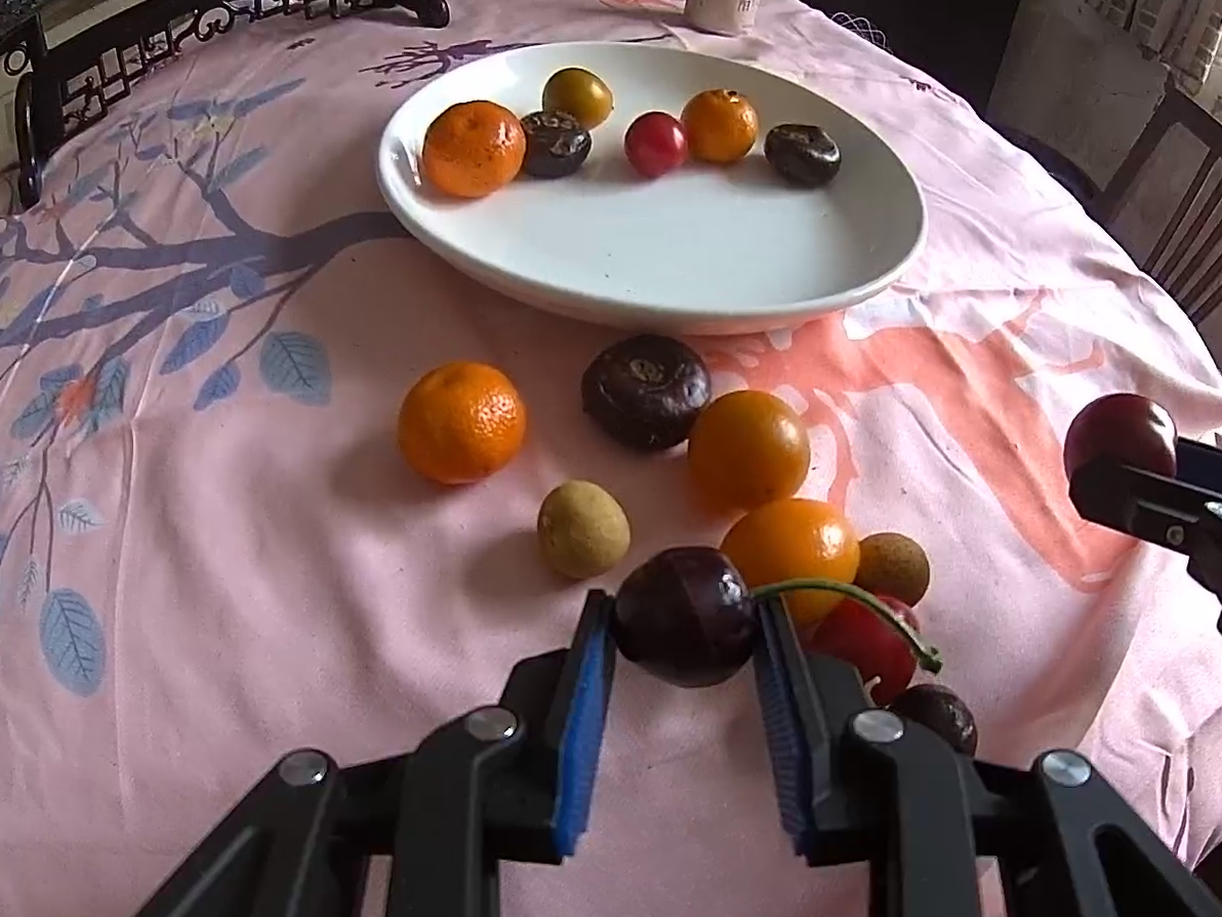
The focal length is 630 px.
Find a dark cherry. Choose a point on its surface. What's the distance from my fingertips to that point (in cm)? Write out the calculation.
Where the fingertips would meet: at (679, 610), depth ≈ 13.1 cm
Dark cherry: at (683, 616), depth ≈ 11.0 cm
Ahead = object depth - fingertip depth = 11.0 - 13.1 = -2.1 cm
Right of the fingertips ≈ 0.1 cm
Down from the fingertips ≈ -0.4 cm
Total distance = sqrt(ahead^2 + right^2 + down^2) = sqrt((-2.1)^2 + 0.1^2 + (-0.4)^2) = 2.1 cm
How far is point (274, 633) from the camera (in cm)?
14.4
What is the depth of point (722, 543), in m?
0.168
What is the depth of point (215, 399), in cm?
18.2
